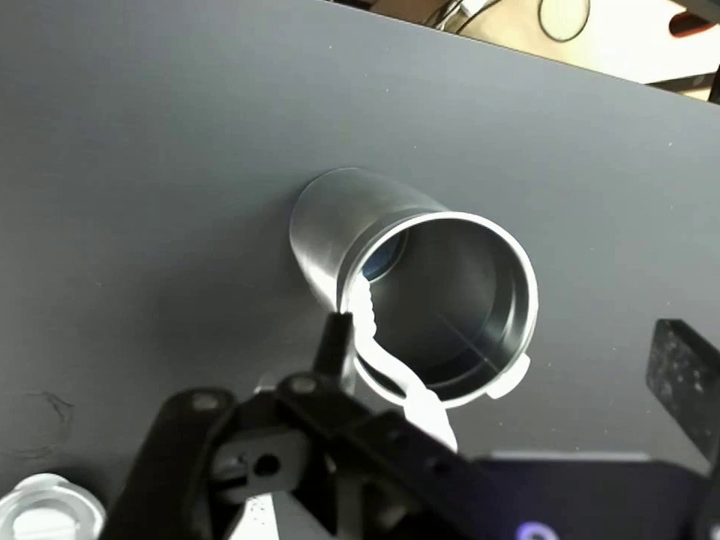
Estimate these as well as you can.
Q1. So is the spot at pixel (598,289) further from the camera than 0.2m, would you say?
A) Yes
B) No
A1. A

